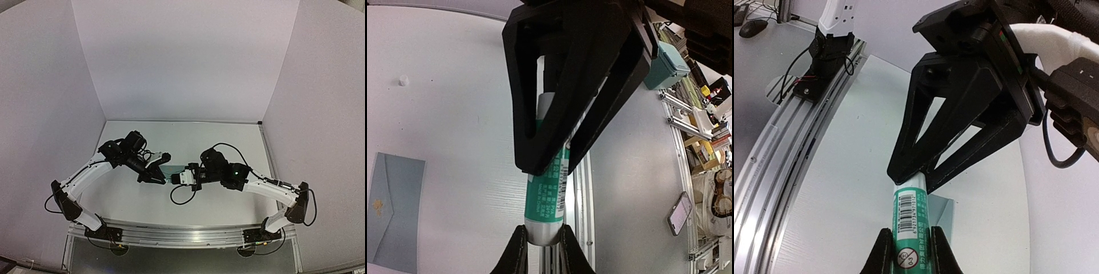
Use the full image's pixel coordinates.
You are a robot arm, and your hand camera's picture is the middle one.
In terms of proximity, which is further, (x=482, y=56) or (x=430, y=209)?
(x=482, y=56)

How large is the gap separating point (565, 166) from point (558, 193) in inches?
0.51

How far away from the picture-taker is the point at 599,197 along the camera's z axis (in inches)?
16.67

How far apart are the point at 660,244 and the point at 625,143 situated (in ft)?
1.056

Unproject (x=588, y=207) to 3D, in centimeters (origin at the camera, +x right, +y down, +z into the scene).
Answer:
(9.8, 16.2, 39.9)

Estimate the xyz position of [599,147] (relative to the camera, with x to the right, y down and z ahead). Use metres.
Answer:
(0.141, 0.035, 0.481)

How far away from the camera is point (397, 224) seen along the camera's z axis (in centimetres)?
25.6

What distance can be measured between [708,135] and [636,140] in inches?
23.31

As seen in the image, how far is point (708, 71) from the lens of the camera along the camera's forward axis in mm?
3043

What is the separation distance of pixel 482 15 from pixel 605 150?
23.22 inches

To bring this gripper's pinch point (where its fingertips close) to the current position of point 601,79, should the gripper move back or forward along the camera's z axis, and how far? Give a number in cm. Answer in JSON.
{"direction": "back", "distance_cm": 2.3}

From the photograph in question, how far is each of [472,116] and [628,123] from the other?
1.466ft

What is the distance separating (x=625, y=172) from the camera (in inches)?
18.96

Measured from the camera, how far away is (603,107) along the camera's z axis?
9.3 cm

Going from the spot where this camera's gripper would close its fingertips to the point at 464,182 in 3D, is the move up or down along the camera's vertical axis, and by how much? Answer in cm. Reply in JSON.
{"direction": "down", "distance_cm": 4.1}

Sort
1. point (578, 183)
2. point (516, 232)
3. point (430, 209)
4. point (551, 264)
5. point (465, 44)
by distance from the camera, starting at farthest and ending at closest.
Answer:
point (465, 44) → point (578, 183) → point (551, 264) → point (430, 209) → point (516, 232)

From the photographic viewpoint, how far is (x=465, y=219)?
31.3 cm

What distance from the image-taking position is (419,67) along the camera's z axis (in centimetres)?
39.5

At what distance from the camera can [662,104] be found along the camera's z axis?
2.314ft

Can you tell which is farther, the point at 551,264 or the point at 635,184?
the point at 635,184

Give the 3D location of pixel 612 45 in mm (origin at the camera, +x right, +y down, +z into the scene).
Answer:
(26, -33, 65)

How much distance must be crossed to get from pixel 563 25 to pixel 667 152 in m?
0.687

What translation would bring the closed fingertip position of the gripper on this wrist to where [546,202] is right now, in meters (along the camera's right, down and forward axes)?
(0.001, -0.022, -0.009)

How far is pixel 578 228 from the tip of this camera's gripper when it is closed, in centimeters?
32.3

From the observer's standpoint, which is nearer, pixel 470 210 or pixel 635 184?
pixel 470 210

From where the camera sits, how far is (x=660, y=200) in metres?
0.493

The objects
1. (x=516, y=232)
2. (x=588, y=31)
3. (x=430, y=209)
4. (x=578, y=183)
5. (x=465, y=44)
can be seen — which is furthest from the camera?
(x=465, y=44)
